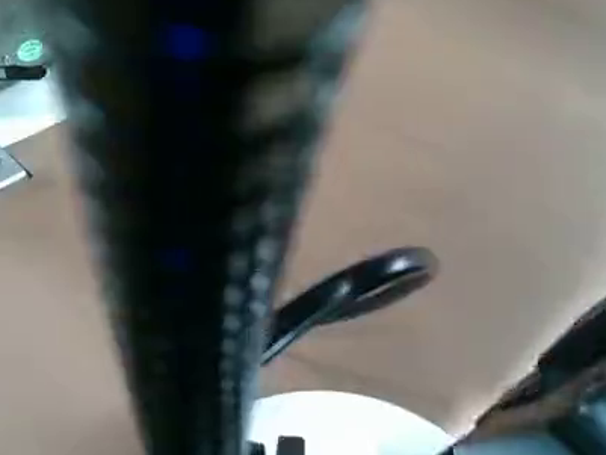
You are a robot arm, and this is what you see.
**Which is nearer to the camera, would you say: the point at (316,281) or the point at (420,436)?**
point at (420,436)

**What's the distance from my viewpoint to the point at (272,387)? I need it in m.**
0.229

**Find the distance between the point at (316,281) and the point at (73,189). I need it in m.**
0.135

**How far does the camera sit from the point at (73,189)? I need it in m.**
0.301

